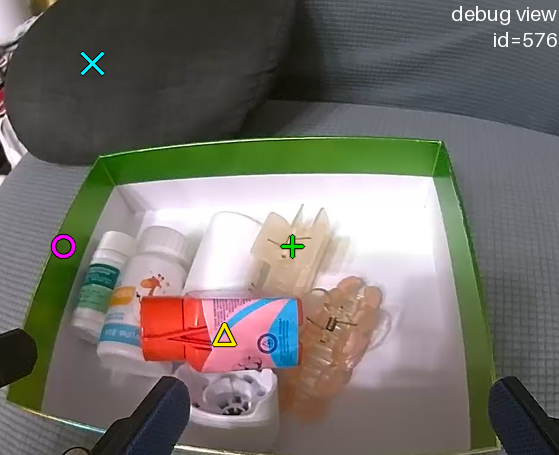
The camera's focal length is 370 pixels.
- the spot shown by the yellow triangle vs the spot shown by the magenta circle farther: the spot shown by the magenta circle
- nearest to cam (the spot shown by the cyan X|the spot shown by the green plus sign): the spot shown by the green plus sign
